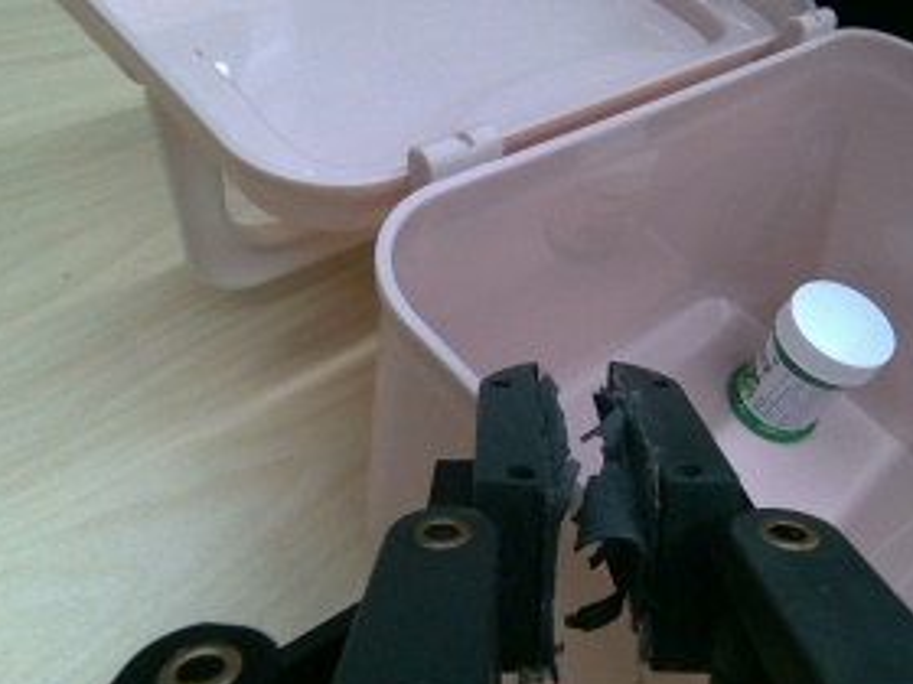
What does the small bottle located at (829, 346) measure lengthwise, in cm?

6.5 cm

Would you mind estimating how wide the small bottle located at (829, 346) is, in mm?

34 mm

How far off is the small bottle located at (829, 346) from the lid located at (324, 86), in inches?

7.4 in

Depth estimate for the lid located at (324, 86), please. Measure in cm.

21.7 cm

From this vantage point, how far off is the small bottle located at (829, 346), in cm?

24.4 cm

